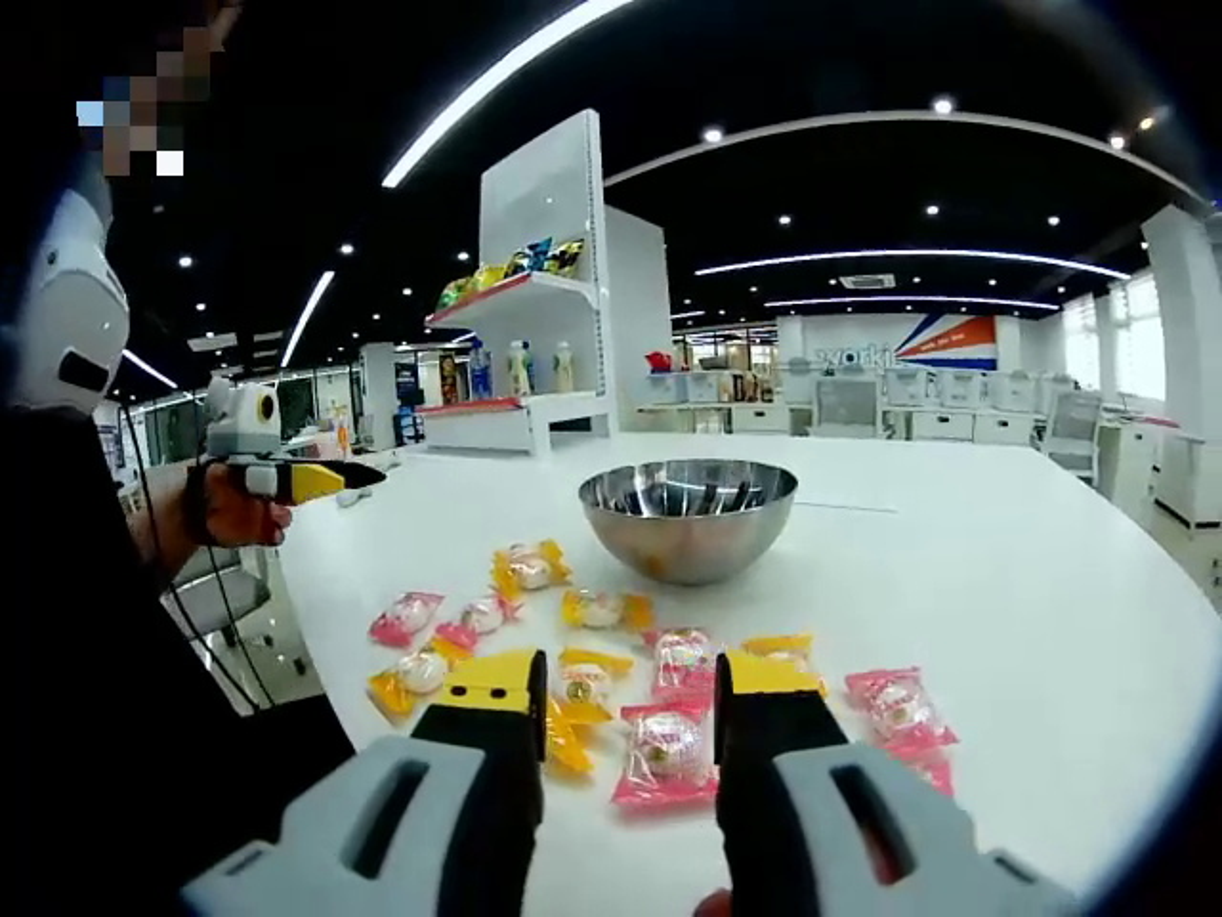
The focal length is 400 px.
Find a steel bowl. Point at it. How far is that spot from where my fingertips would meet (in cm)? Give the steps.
Where the fingertips would meet: at (662, 625), depth ~ 12.8 cm
Steel bowl: at (694, 520), depth ~ 27.4 cm
Forward = object depth - fingertip depth = 27.4 - 12.8 = 14.6 cm
Right of the fingertips ~ 3.4 cm
Down from the fingertips ~ -1.4 cm
Distance = sqrt(forward**2 + right**2 + down**2) = sqrt(14.6**2 + 3.4**2 + (-1.4)**2) = 15.1 cm
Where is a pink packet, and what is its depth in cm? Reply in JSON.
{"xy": [409, 612], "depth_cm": 28.3}
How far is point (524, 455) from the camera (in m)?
1.161
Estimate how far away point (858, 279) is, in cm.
505.9
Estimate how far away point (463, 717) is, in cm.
6.2
